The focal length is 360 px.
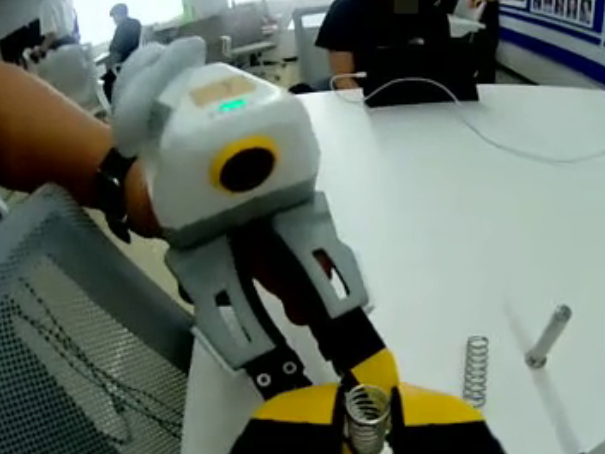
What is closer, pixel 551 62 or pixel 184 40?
pixel 184 40

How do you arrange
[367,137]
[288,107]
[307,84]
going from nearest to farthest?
[288,107], [367,137], [307,84]

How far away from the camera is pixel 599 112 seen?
55.6cm

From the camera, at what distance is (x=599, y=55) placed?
6.237 feet

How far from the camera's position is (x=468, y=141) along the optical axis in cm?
48.6

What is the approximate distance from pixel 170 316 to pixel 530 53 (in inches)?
161.32

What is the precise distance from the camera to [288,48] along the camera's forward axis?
13.044 ft

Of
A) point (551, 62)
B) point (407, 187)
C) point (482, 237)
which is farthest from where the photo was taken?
point (551, 62)

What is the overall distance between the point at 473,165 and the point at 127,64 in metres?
0.425

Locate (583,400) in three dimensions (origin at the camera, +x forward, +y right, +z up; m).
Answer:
(0.172, 0.186, -0.125)

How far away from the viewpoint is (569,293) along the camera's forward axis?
246 millimetres

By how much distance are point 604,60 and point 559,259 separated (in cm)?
293.9

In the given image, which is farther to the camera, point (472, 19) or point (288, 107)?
point (472, 19)

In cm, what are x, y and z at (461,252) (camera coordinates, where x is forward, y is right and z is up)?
(31.1, 14.6, -2.5)

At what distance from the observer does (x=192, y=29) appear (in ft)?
12.768

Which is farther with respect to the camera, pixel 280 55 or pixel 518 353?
pixel 280 55

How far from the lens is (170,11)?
3840mm

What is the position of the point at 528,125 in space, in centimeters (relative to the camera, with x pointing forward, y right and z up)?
(51.6, 38.4, 17.7)

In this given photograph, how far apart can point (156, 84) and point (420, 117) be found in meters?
0.536

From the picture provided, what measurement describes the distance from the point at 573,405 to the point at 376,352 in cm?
16.5

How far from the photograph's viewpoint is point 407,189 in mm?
406

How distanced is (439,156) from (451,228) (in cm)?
15.9

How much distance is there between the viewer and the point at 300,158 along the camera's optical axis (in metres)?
0.148
